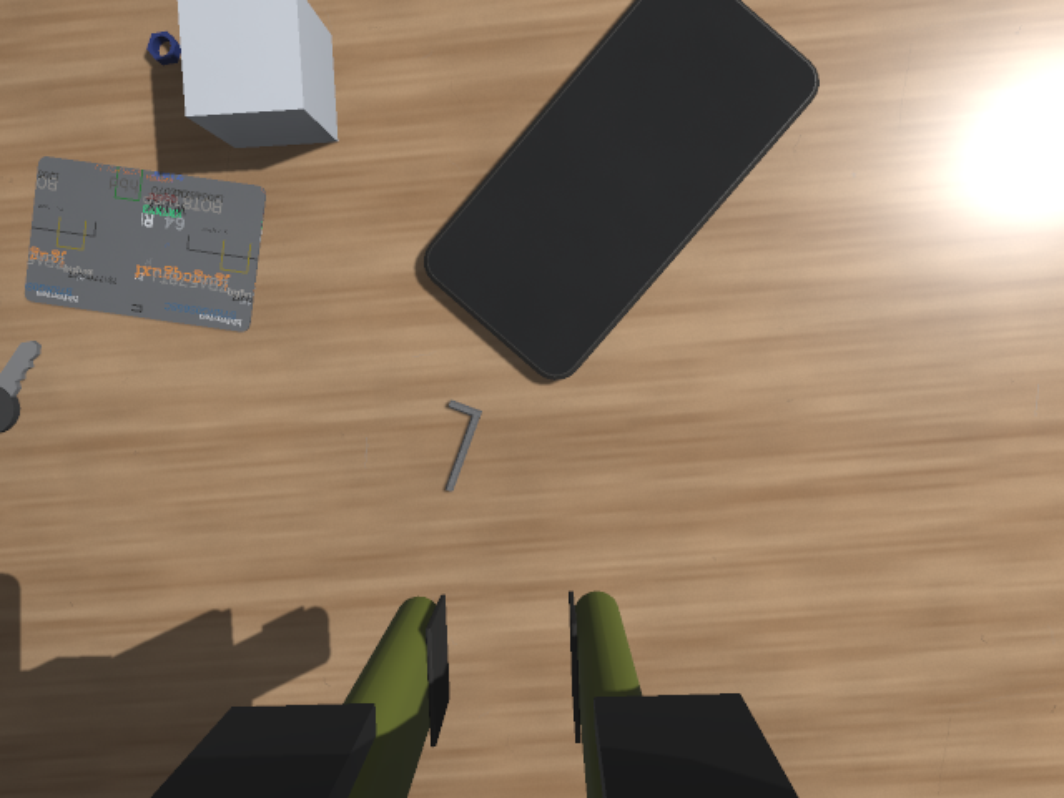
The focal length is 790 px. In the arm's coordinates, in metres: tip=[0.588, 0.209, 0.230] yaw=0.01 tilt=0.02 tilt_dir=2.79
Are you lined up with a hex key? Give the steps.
Hex key: pixel (466, 441)
Spot straight below the gripper: (534, 512)
Offset right in the picture ~ -0.024 m
Offset up in the picture ~ 0.027 m
Picture right, in the arm's axes = (cos(yaw), sin(yaw)) = (cos(0.01), sin(0.01)) = (1.000, 0.010)
Picture up, in the arm's axes = (-sin(yaw), cos(yaw)) = (-0.010, 1.000)
Move = offset right * picture right + offset up * picture up = -0.024 * (1.000, 0.010) + 0.027 * (-0.010, 1.000) = (-0.024, 0.027) m
New position = tip + move = (0.588, 0.209) + (-0.024, 0.027) = (0.564, 0.236) m
Length of the move = sqrt((-0.024)**2 + 0.027**2) = 0.036 m
Lined up (within 0.02 m)? 0.036 >= 0.02, so no
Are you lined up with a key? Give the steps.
Key: pixel (14, 379)
Spot straight below the gripper: (534, 512)
Offset right in the picture ~ -0.192 m
Offset up in the picture ~ 0.055 m
Picture right, in the arm's axes = (cos(yaw), sin(yaw)) = (cos(0.01), sin(0.01)) = (1.000, 0.010)
Picture up, in the arm's axes = (-sin(yaw), cos(yaw)) = (-0.010, 1.000)
Move = offset right * picture right + offset up * picture up = -0.192 * (1.000, 0.010) + 0.055 * (-0.010, 1.000) = (-0.193, 0.053) m
New position = tip + move = (0.588, 0.209) + (-0.193, 0.053) = (0.395, 0.262) m
Length of the move = sqrt((-0.193)**2 + 0.053**2) = 0.200 m
Lined up (within 0.02 m)? 0.200 >= 0.02, so no
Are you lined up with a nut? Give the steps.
Nut: pixel (158, 42)
Spot straight below the gripper: (534, 512)
Offset right in the picture ~ -0.131 m
Offset up in the picture ~ 0.175 m
Picture right, in the arm's axes = (cos(yaw), sin(yaw)) = (cos(0.01), sin(0.01)) = (1.000, 0.010)
Picture up, in the arm's axes = (-sin(yaw), cos(yaw)) = (-0.010, 1.000)
Move = offset right * picture right + offset up * picture up = -0.131 * (1.000, 0.010) + 0.175 * (-0.010, 1.000) = (-0.133, 0.174) m
New position = tip + move = (0.588, 0.209) + (-0.133, 0.174) = (0.455, 0.383) m
Length of the move = sqrt((-0.133)**2 + 0.174**2) = 0.219 m
Lined up (within 0.02 m)? 0.219 >= 0.02, so no
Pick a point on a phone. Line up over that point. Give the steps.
Phone: pixel (619, 175)
Spot straight below the gripper: (534, 512)
Offset right in the picture ~ 0.034 m
Offset up in the picture ~ 0.120 m
Picture right, in the arm's axes = (cos(yaw), sin(yaw)) = (cos(0.01), sin(0.01)) = (1.000, 0.010)
Picture up, in the arm's axes = (-sin(yaw), cos(yaw)) = (-0.010, 1.000)
Move = offset right * picture right + offset up * picture up = 0.034 * (1.000, 0.010) + 0.120 * (-0.010, 1.000) = (0.033, 0.120) m
New position = tip + move = (0.588, 0.209) + (0.033, 0.120) = (0.621, 0.329) m
Length of the move = sqrt(0.033**2 + 0.120**2) = 0.124 m
Lined up already (within 0.02 m)? 0.124 >= 0.02, so no
